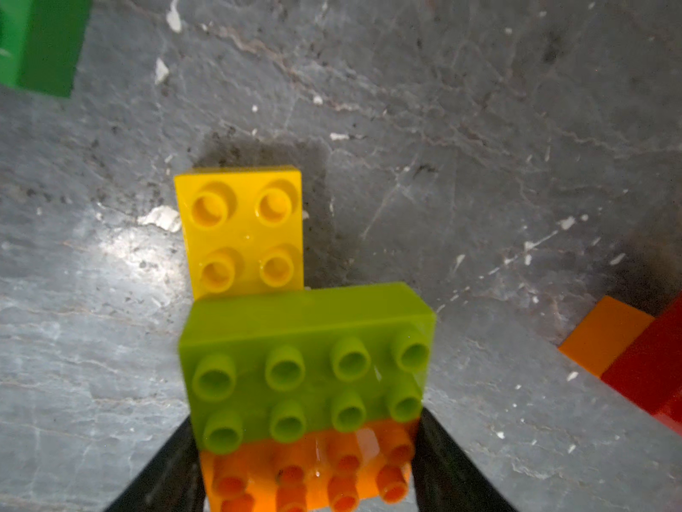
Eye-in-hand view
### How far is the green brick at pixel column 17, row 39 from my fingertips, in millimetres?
115

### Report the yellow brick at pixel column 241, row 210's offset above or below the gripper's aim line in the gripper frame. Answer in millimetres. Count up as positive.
+66

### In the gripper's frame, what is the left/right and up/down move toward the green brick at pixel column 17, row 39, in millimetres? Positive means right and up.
-60, +98

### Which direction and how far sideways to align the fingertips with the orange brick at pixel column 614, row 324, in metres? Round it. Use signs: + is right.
+0.13

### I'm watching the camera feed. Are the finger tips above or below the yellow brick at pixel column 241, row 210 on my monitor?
below

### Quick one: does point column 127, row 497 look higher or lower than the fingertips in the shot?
lower

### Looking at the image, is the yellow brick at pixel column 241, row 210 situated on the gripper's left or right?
left

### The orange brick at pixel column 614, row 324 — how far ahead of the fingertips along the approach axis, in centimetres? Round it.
4

